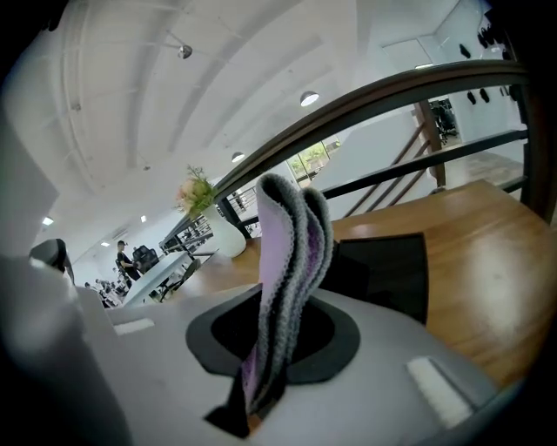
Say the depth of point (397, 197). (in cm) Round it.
135 centimetres
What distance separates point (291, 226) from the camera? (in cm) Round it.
7 centimetres
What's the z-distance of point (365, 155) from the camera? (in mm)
1399 millimetres
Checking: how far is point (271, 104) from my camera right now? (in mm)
4177 millimetres
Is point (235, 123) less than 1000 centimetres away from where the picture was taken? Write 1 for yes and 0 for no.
1
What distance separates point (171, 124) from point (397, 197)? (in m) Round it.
5.58 metres
